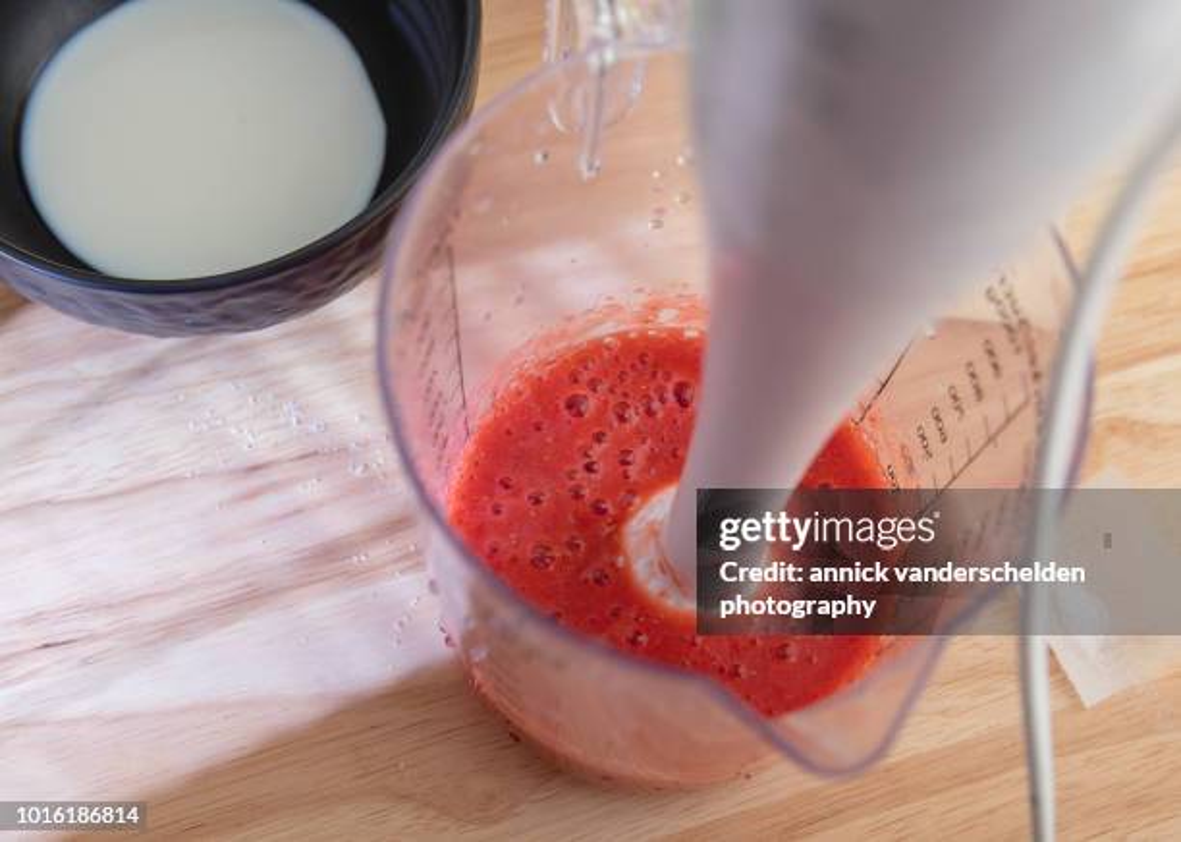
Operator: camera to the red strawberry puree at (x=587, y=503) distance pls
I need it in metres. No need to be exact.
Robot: 0.41m
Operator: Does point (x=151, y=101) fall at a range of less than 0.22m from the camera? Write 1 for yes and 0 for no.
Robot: 0
